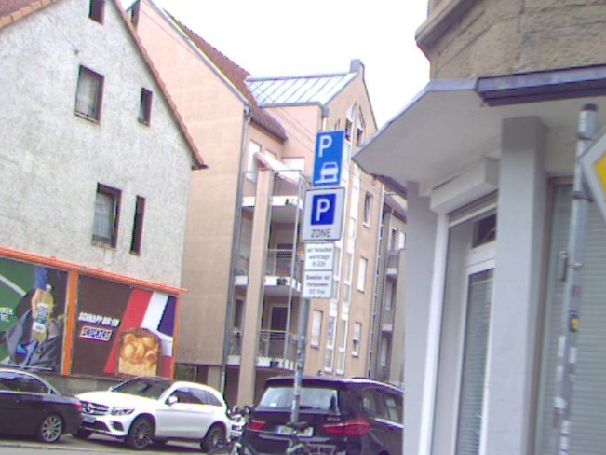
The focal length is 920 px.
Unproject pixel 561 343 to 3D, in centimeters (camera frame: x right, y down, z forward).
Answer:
(184, 78, 639)

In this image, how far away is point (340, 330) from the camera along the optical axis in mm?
37292

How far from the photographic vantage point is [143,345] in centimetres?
2616

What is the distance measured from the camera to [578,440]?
20.2 ft

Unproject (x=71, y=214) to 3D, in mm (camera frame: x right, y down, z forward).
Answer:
(-5855, -224, 24610)

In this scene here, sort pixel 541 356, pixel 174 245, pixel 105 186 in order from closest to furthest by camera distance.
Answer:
pixel 541 356, pixel 105 186, pixel 174 245

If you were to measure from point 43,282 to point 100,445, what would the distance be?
517cm

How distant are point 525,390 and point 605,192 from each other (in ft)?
7.07

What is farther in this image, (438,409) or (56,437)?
(56,437)

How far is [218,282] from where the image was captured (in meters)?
32.8

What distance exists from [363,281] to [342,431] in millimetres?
28723

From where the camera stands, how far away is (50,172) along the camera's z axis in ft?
79.3

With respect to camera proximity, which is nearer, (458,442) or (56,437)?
(458,442)

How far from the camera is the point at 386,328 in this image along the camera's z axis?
4447 cm

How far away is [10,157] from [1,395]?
7.34 meters

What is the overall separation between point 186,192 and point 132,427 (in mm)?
9376

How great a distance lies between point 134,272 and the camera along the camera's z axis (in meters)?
26.2

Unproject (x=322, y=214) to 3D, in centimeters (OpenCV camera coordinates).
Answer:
(23, -13, 1066)

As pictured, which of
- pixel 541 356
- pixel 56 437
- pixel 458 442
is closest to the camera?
pixel 541 356

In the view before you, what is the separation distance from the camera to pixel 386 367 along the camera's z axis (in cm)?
4422

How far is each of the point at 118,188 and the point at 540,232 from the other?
2055 centimetres

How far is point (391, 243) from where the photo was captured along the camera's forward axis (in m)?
46.4

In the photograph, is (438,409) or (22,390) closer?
(438,409)
